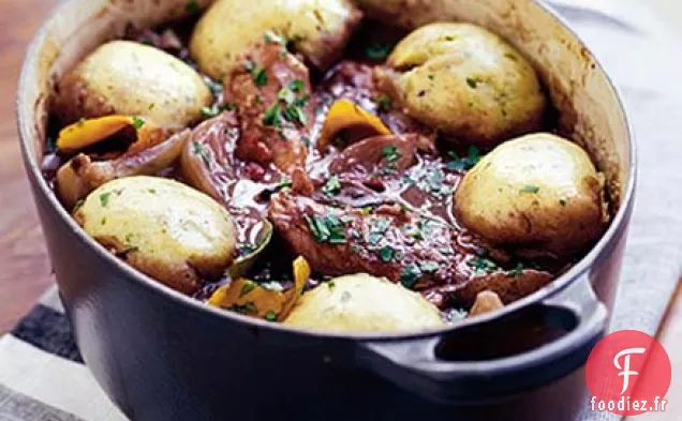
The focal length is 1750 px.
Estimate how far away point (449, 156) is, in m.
0.787
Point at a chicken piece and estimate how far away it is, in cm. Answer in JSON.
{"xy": [396, 250], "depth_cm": 72.0}
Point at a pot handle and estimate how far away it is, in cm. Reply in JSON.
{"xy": [503, 369], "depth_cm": 60.1}
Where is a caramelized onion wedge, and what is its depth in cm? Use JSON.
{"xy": [116, 168], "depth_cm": 75.3}
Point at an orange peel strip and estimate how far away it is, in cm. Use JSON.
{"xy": [349, 120], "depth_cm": 78.9}
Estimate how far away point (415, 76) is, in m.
0.798
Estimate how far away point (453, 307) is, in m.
0.710
